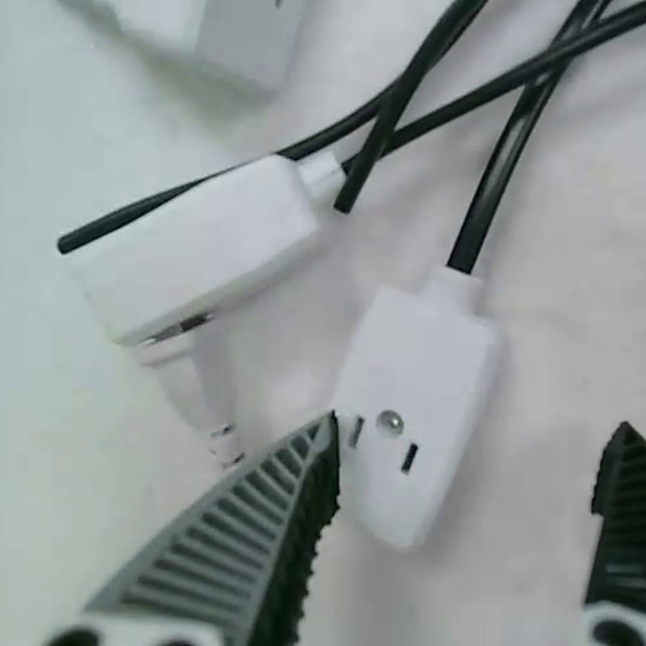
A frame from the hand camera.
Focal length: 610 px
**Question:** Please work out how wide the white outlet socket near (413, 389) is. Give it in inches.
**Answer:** Roughly 1.1 inches

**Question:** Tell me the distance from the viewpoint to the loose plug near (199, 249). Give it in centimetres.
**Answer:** Roughly 11.8 centimetres

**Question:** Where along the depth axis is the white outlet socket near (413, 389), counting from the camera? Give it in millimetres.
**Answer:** Roughly 118 millimetres

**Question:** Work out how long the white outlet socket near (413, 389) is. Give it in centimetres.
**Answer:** Roughly 5.4 centimetres

